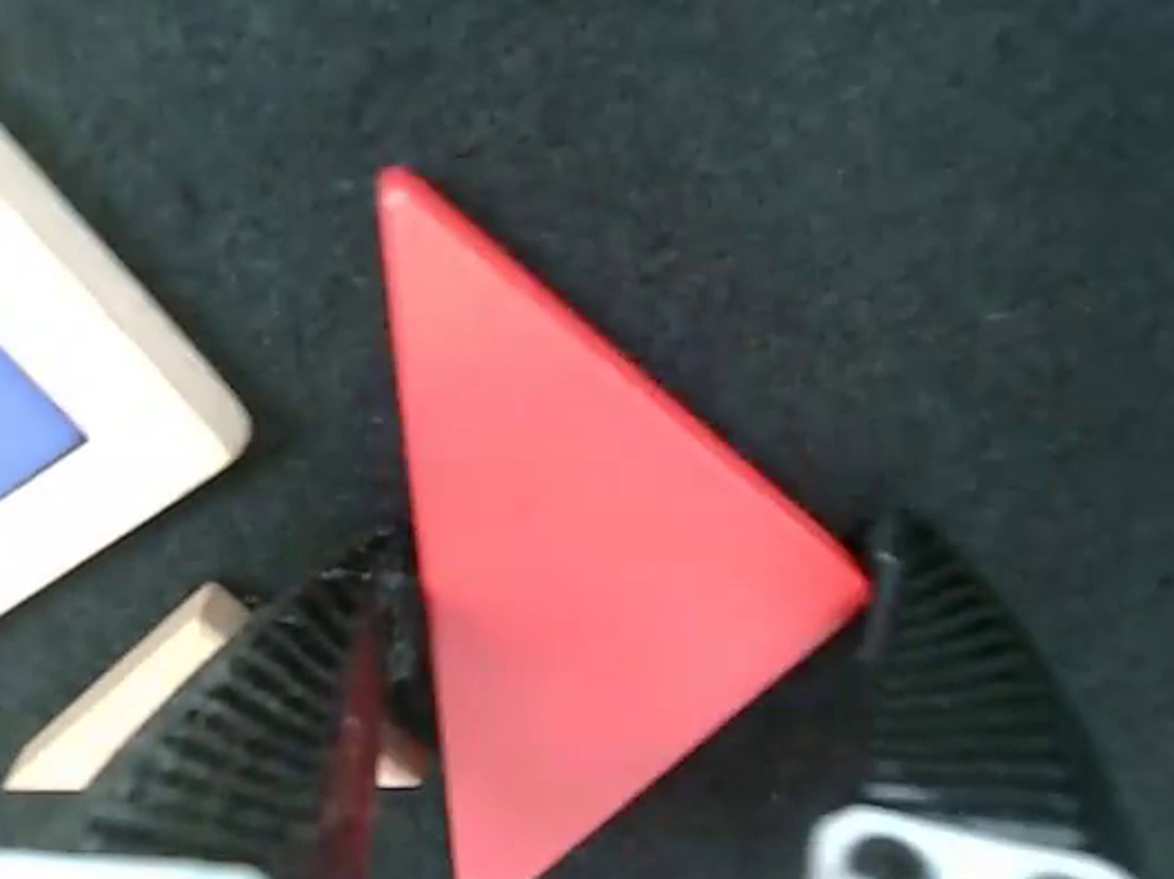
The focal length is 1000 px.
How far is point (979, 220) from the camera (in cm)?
9.9
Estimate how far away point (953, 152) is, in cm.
9.6
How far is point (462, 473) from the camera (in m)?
0.101
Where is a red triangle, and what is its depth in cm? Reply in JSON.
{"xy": [622, 580], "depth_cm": 10.6}
